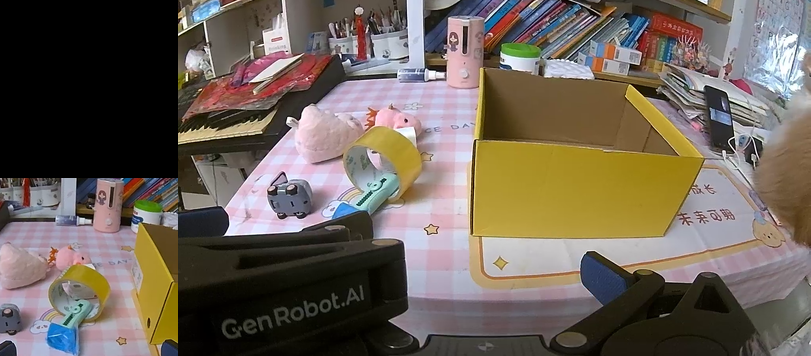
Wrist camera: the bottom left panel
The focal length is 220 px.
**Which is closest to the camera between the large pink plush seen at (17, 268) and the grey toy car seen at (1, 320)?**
Looks like the grey toy car.

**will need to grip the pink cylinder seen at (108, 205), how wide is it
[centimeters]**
Roughly 8 cm.

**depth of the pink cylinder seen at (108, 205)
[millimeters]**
The depth is 618 mm.

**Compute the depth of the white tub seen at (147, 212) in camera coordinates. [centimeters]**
The white tub seen at (147, 212) sits about 63 cm away.

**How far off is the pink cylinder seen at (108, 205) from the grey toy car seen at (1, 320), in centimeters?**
Close to 46 cm.

